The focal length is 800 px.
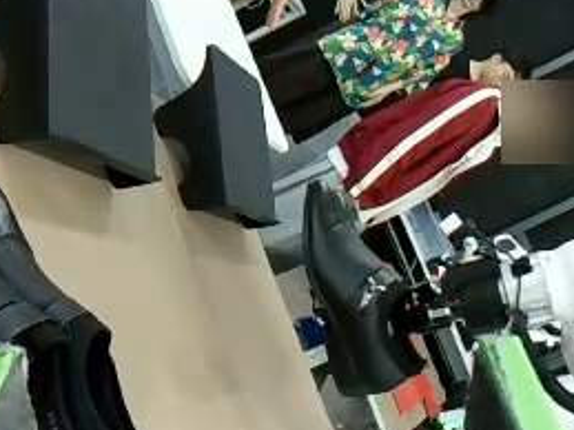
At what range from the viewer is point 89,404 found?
1.751 feet

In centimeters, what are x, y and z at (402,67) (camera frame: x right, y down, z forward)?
(46.7, -58.8, 317.9)

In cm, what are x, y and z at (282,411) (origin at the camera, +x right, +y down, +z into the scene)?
(-0.5, 28.1, 112.8)

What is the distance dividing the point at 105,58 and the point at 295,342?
2.132ft

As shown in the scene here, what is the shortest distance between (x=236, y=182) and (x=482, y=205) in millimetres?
3944

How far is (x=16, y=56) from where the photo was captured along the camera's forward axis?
728mm

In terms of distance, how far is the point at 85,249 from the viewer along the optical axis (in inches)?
31.63

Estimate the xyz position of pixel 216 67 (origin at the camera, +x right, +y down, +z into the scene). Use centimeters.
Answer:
(-10.3, -21.3, 115.1)

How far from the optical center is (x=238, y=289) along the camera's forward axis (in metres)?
1.17

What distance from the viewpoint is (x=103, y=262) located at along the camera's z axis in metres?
0.83

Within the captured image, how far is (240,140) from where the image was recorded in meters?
1.19

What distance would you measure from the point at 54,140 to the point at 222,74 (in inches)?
19.30

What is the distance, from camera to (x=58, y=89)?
0.72 metres

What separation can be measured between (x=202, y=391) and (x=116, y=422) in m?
0.35

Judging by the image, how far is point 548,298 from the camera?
0.91 meters

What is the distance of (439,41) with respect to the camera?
123.38 inches

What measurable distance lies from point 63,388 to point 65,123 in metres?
0.29
